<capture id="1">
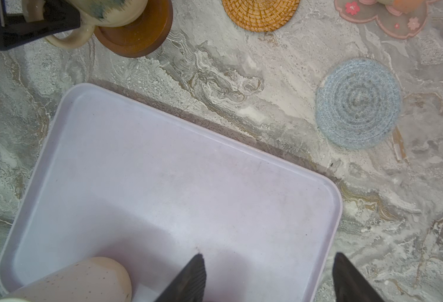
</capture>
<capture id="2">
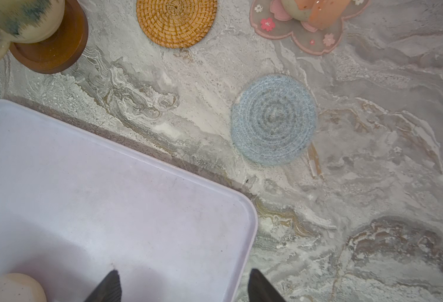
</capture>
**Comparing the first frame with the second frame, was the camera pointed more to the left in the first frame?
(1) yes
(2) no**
1

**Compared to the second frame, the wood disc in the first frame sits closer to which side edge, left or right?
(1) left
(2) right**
2

